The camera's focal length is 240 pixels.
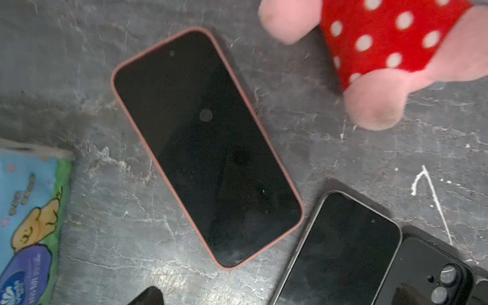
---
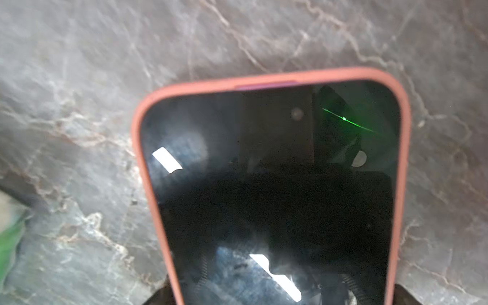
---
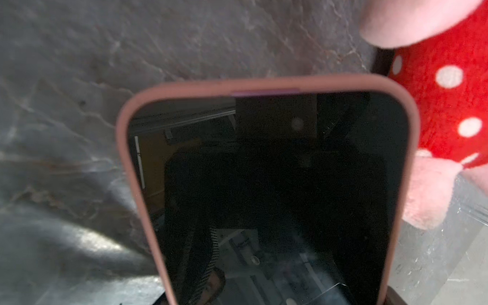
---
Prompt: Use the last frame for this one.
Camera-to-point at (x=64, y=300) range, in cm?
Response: The z-distance from the camera to the point at (x=64, y=300) is 8.8 cm.

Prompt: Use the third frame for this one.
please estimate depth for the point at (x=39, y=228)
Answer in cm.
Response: From where the picture was taken, the point at (x=39, y=228) is about 7.7 cm away.

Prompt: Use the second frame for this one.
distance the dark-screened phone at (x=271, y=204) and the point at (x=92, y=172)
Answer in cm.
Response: The distance of the dark-screened phone at (x=271, y=204) from the point at (x=92, y=172) is about 5.9 cm.

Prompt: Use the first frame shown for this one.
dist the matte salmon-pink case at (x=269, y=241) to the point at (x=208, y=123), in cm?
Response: Straight-line distance, the matte salmon-pink case at (x=269, y=241) to the point at (x=208, y=123): 9.0 cm.

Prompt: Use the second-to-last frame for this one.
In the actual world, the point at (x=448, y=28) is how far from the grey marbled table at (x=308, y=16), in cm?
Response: Going straight from the point at (x=448, y=28) to the grey marbled table at (x=308, y=16) covers 3.9 cm.

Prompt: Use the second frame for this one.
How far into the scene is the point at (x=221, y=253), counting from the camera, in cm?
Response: The distance between the lens and the point at (x=221, y=253) is 7.9 cm.

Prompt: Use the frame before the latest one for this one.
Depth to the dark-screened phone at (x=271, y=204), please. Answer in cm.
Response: The depth of the dark-screened phone at (x=271, y=204) is 7.3 cm.

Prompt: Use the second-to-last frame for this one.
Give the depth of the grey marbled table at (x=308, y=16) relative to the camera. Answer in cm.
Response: Seen from the camera, the grey marbled table at (x=308, y=16) lies at a depth of 6.6 cm.

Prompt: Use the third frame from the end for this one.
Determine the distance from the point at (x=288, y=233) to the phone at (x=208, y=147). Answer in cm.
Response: The vector from the point at (x=288, y=233) to the phone at (x=208, y=147) has a length of 8.2 cm.

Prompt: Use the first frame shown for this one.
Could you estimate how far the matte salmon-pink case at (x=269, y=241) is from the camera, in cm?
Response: The depth of the matte salmon-pink case at (x=269, y=241) is 17.3 cm.

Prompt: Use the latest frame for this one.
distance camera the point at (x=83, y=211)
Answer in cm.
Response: The estimated depth of the point at (x=83, y=211) from the camera is 8.0 cm.

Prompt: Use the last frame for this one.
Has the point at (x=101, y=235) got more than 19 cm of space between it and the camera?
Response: No.

